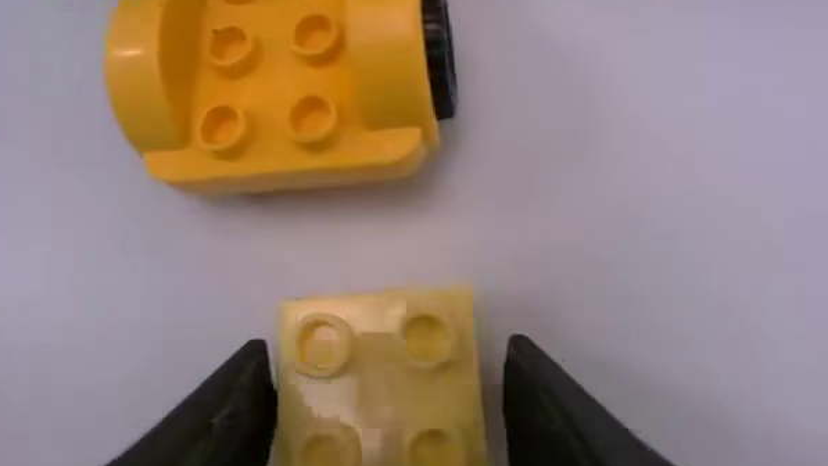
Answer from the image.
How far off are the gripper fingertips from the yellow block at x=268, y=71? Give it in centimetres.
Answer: ~5.8 cm
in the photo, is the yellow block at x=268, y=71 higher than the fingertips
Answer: yes
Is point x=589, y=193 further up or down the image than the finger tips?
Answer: up
